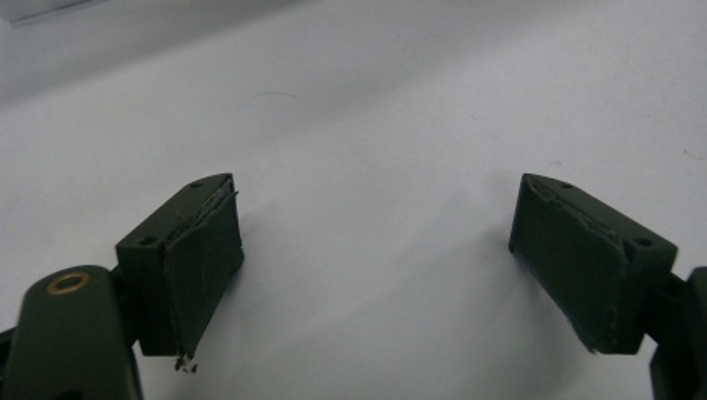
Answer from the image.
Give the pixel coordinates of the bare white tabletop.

[376, 107]

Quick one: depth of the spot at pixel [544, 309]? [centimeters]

9.7 cm.

